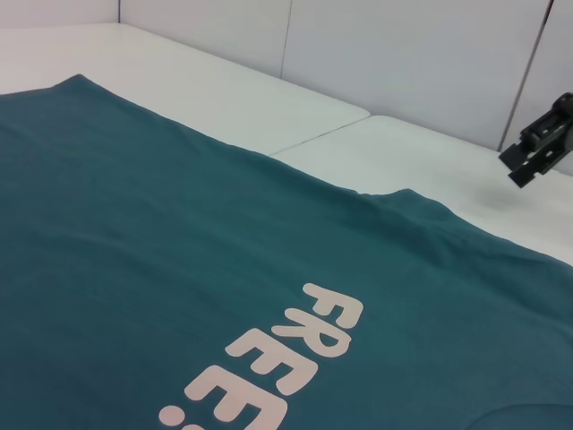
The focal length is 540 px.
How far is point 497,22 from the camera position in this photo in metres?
0.743

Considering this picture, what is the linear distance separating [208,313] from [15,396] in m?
0.123

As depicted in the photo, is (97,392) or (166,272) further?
(166,272)

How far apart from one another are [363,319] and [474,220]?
24.5 cm

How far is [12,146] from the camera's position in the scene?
53.7 cm

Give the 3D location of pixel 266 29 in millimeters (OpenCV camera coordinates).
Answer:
(-25, -325, 942)

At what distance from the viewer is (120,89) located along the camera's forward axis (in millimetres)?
753

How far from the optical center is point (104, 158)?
0.549m

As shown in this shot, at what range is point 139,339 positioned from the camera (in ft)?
1.095

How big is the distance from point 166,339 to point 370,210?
25.6 cm

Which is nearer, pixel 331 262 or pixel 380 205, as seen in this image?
pixel 331 262

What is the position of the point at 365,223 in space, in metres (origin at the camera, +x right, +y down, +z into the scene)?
(0.079, 0.005, 0.507)

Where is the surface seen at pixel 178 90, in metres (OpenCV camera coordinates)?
(-0.149, -0.188, 0.799)

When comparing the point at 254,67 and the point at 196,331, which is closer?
the point at 196,331

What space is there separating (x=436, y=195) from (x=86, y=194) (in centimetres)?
37.2

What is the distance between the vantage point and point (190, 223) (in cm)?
46.5

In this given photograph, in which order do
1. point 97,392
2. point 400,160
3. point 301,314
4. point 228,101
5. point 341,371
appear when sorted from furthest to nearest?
point 228,101 > point 400,160 > point 301,314 > point 341,371 > point 97,392

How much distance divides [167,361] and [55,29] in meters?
0.849

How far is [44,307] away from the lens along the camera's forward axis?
0.345 m

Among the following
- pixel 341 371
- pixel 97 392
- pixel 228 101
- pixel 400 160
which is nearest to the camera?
pixel 97 392

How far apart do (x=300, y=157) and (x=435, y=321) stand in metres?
0.306

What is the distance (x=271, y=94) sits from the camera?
2.836 ft

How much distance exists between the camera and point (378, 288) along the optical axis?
42.3cm
